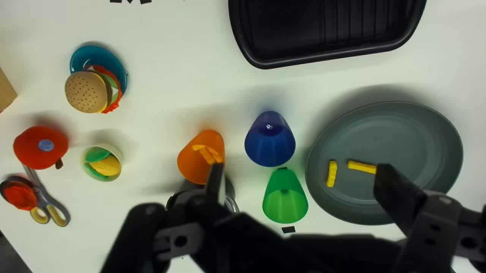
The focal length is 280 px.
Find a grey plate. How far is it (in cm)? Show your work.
Pixel: (383, 128)
Edges: (313, 198), (450, 122)
Apparent span = √((450 − 313)² + (198 − 122)²) = 157 px
Actual span ≈ 25.9 cm
Distance = focal length × actual span / apparent span = 280 × 25.9 / 157 = 46.2 cm
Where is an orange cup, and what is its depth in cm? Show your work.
Pixel: (190, 162)
Edges: (184, 177), (221, 135)
Apparent span = √((221 − 184)² + (177 − 135)²) = 56 px
Actual span ≈ 9.5 cm
Distance = focal length × actual span / apparent span = 280 × 9.5 / 56 = 47.5 cm
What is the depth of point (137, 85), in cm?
48.6
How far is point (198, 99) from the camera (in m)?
0.488
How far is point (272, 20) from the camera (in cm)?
40.9
